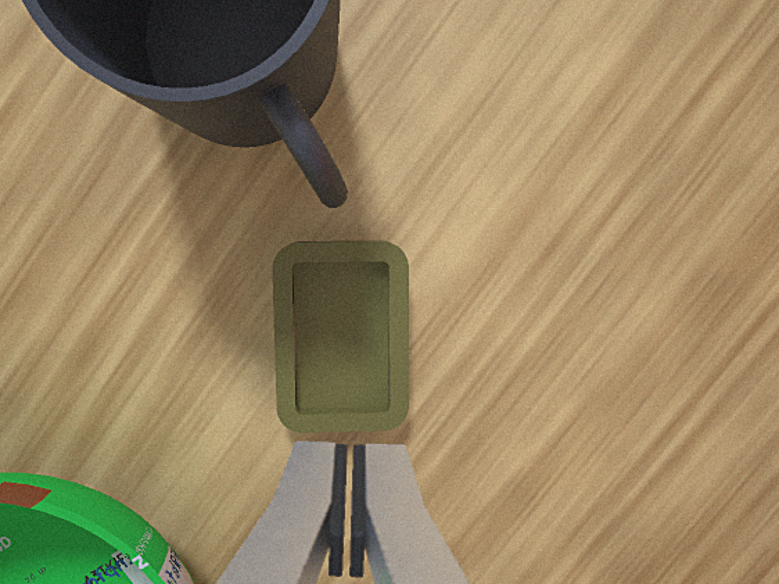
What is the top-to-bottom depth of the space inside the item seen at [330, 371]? Roughly 0.8 centimeters.
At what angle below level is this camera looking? Roughly 81°.
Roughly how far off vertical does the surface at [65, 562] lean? Roughly 90°.
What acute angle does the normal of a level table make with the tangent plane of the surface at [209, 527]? Roughly 90°.
